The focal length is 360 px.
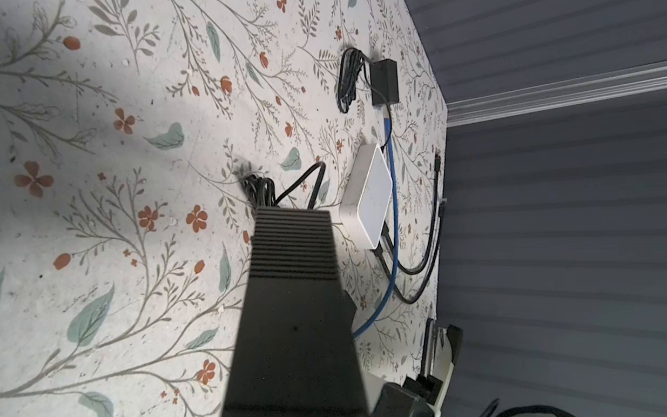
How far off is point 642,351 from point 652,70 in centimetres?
48.8

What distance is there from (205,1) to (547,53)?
74.1 centimetres

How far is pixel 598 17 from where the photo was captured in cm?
70.2

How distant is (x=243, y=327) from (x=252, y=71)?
0.838ft

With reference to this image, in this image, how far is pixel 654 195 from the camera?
0.748 meters

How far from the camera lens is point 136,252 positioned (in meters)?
0.189

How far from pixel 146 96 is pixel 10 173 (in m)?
0.082

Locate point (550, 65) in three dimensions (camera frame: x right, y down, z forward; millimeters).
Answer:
(422, -259, 815)

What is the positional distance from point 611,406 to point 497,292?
252mm

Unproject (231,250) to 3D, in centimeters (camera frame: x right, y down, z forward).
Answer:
(-7.5, 2.9, 25.5)

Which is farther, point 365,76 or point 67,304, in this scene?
point 365,76

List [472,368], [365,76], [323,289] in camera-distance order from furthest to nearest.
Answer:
1. [472,368]
2. [365,76]
3. [323,289]

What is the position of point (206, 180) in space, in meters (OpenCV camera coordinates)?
(-0.086, -0.017, 0.238)

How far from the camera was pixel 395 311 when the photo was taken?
557 millimetres

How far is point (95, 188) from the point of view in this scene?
0.563 feet

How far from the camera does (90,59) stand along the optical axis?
0.575 feet

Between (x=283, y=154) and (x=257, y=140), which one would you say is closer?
(x=257, y=140)

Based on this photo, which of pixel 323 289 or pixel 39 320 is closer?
pixel 323 289

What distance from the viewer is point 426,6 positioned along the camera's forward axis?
0.703 m

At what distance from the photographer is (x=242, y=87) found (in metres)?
0.275

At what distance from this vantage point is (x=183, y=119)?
0.224 metres

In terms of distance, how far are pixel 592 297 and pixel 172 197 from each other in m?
0.798

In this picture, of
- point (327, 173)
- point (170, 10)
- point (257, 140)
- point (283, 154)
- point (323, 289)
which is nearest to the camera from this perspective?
point (323, 289)
